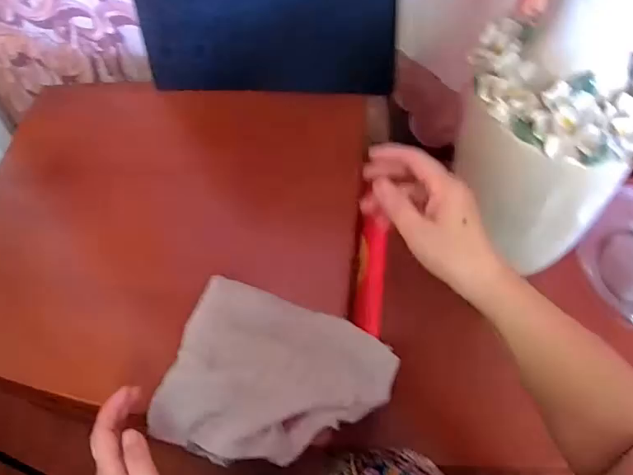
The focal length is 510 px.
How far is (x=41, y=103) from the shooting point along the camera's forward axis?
62.7 cm

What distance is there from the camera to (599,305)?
571mm

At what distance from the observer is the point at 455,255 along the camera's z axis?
34.8cm

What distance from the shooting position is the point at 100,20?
645 mm

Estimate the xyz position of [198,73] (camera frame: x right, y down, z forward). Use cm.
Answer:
(-14.6, -20.2, 59.5)

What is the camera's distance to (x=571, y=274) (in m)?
0.581

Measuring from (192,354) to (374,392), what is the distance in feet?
0.519

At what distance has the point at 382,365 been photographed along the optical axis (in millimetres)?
423

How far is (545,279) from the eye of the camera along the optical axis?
586 millimetres

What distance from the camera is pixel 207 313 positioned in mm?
437

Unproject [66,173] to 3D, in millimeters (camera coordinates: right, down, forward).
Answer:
(-317, -78, 584)

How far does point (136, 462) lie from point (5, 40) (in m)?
0.730

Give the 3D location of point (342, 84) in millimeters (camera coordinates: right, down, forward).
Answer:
(33, -188, 607)

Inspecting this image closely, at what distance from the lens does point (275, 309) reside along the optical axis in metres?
0.439

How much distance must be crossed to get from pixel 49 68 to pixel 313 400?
0.695 m
